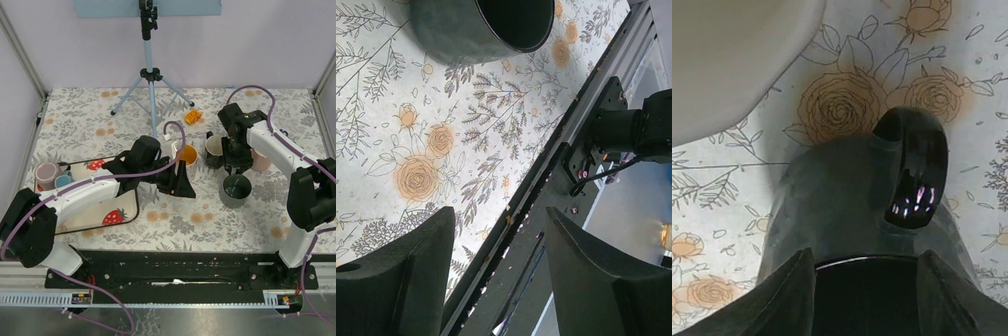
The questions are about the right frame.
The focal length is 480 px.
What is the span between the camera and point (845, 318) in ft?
0.551

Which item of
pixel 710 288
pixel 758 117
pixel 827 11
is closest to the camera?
pixel 827 11

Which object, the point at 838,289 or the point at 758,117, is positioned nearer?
the point at 838,289

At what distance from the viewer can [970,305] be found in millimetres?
93

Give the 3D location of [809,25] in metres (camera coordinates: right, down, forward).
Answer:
(-0.005, -0.025, 0.085)

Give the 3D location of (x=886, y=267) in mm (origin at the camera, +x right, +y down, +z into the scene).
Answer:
(15, 33, 154)

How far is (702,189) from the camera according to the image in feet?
0.793

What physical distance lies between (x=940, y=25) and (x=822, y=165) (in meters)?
0.076

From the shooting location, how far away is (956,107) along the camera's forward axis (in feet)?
0.717

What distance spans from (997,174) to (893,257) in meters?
0.110

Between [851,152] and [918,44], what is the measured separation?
5.3 cm

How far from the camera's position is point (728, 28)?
0.337 ft

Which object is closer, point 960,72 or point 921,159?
point 921,159

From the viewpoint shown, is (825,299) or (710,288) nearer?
(825,299)

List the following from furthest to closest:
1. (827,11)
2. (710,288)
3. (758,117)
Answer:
1. (710,288)
2. (758,117)
3. (827,11)

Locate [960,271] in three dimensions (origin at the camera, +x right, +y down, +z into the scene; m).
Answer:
(0.042, 0.036, 0.162)

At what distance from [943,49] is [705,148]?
116mm

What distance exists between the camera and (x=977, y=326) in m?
0.082

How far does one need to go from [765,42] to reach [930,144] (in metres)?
0.074

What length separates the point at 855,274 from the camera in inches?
6.13

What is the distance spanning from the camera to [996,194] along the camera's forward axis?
0.810 feet

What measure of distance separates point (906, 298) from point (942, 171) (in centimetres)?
4.7

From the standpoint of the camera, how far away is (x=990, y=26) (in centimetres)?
19.9
